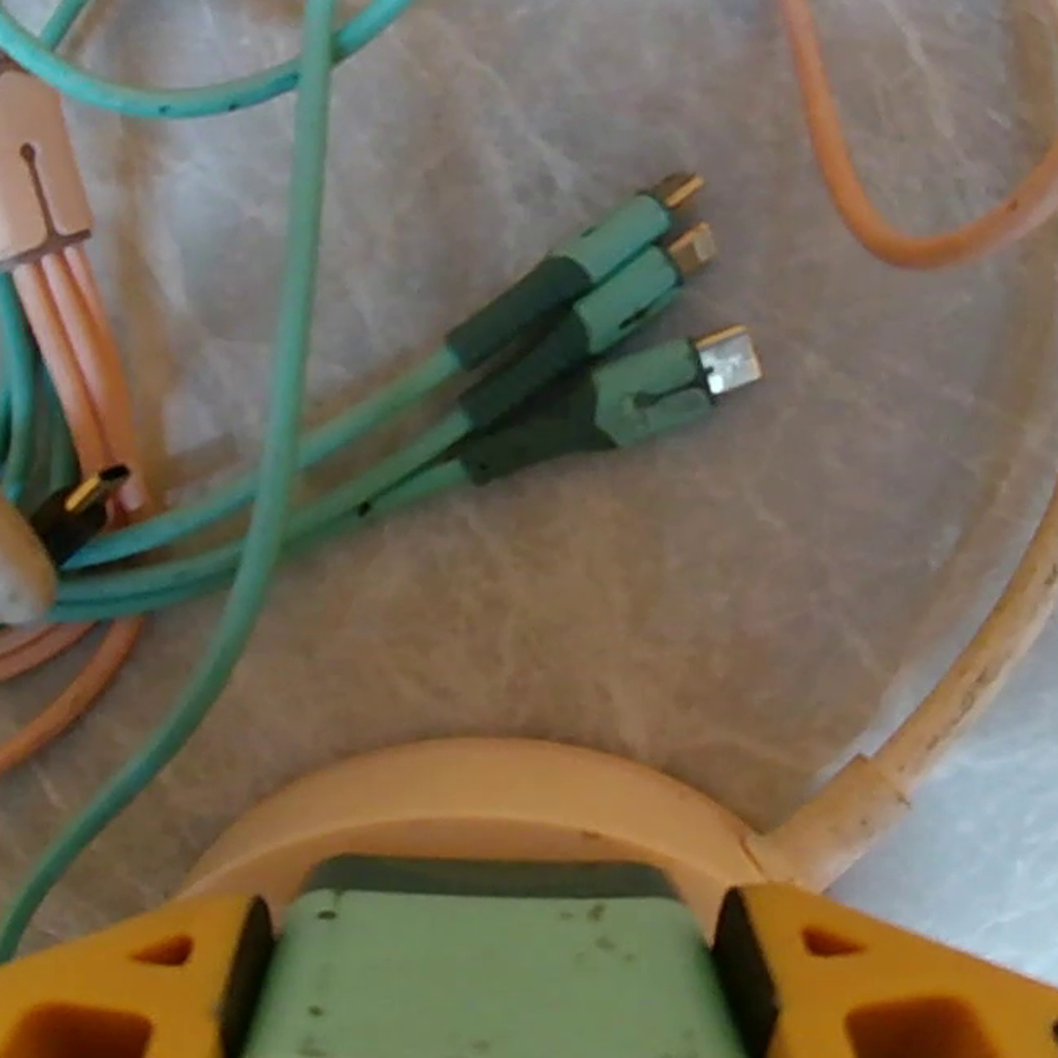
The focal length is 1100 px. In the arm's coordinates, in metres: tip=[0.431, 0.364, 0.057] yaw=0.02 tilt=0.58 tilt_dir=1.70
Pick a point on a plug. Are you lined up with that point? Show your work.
Plug: pixel (489, 1021)
Spot straight below the gripper: (486, 913)
Error right in the picture ≈ 0.002 m
Error up in the picture ≈ 0.000 m
Picture right, in the arm's axes = (cos(yaw), sin(yaw)) = (cos(0.02), sin(0.02)) = (1.000, 0.020)
Picture up, in the arm's axes = (-sin(yaw), cos(yaw)) = (-0.020, 1.000)
Move = error right × picture right + error up × picture up = 0.002 × (1.000, 0.020) + 0.000 × (-0.020, 1.000) = (0.002, 0.000) m
New position = tip + move = (0.431, 0.364) + (0.002, 0.000) = (0.433, 0.364) m
Length of the move = √(0.002² + 0.000²) = 0.002 m
Lined up (within 0.02 m)? 0.002 < 0.02, so yes
